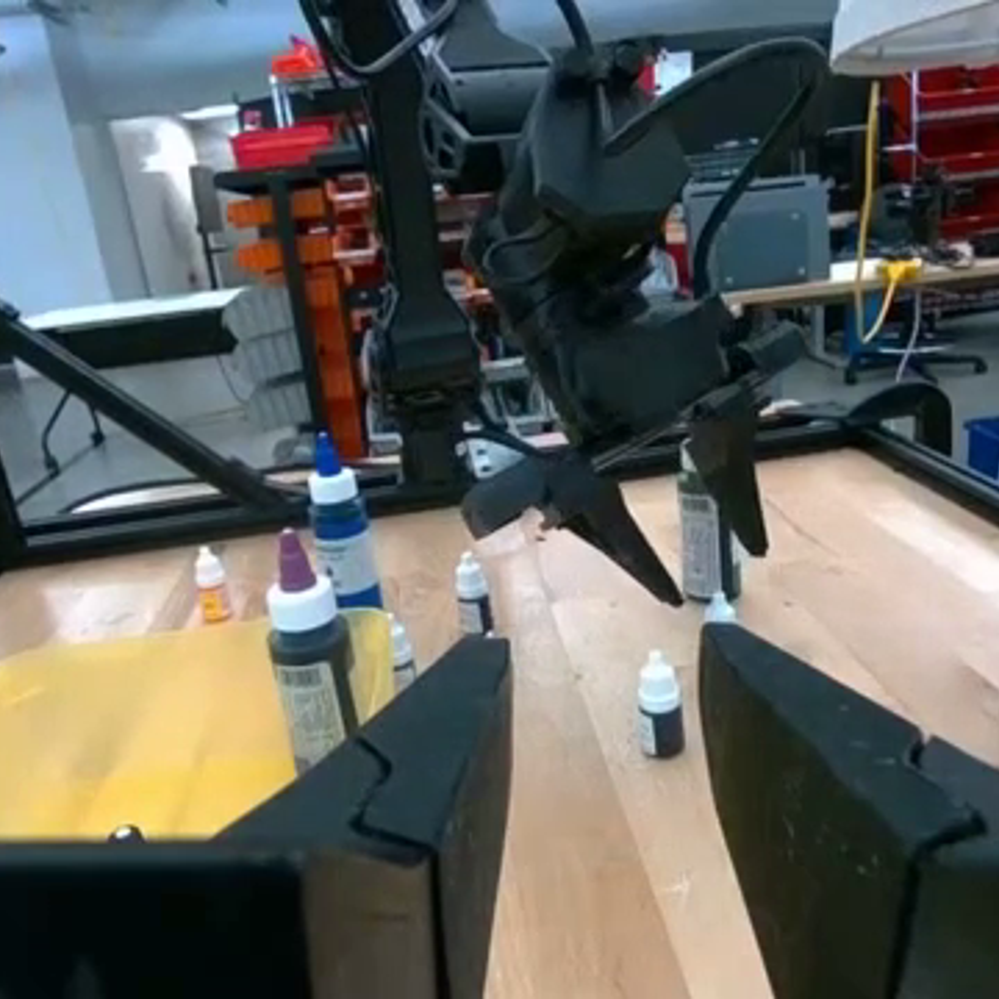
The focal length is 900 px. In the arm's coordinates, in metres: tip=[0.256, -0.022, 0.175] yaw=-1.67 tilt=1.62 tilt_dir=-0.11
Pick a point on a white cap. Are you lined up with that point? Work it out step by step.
White cap: at (661, 692)
Spot straight below the gripper: below the picture
Gap right in the picture ≈ 0.033 m
Gap up in the picture ≈ 0.246 m
Picture right, in the arm's axes = (cos(yaw), sin(yaw)) = (cos(-1.67), sin(-1.67)) = (-0.099, -0.995)
Picture up, in the arm's axes = (-sin(yaw), cos(yaw)) = (0.995, -0.099)
Move = gap right * picture right + gap up * picture up = 0.033 * (-0.099, -0.995) + 0.246 * (0.995, -0.099) = (0.242, -0.057) m
Target = tip + move = (0.256, -0.022) + (0.242, -0.057) = (0.498, -0.079) m
Length of the move = sqrt(0.242^2 + (-0.057)^2) = 0.249 m
Lined up (within 0.02 m)? 0.249 >= 0.02, so no
